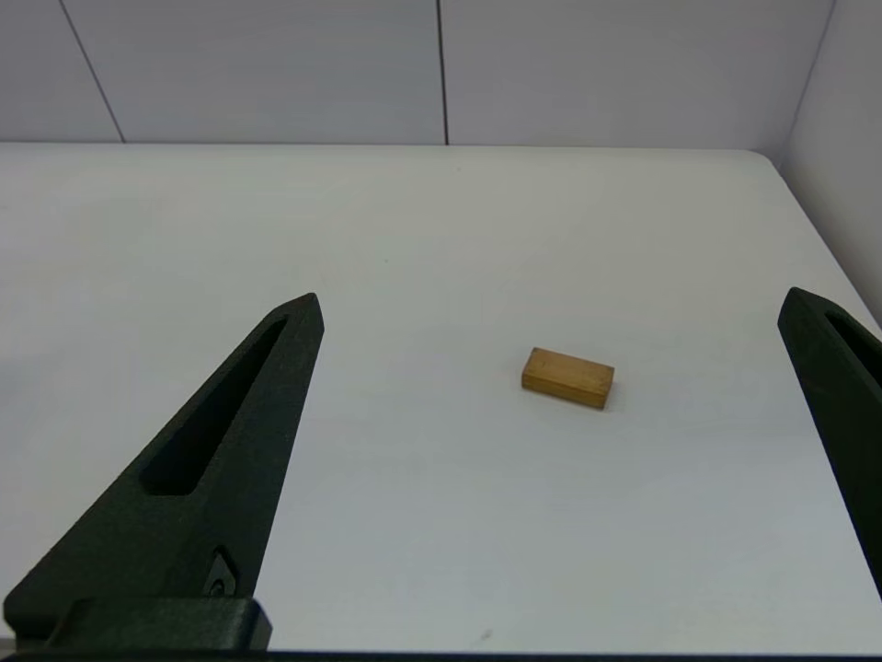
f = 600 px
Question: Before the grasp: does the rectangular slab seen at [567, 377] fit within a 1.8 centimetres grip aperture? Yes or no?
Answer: no

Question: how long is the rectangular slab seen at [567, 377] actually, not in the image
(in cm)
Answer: My estimate is 5.5 centimetres.

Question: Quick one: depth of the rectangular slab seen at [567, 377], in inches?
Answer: About 14.6 inches.

